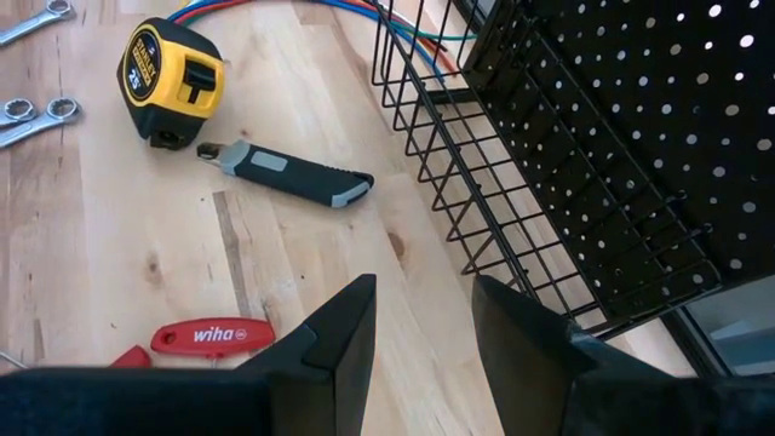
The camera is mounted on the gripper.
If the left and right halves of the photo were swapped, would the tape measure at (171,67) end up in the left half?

No.

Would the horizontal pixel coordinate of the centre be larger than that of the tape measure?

Yes.

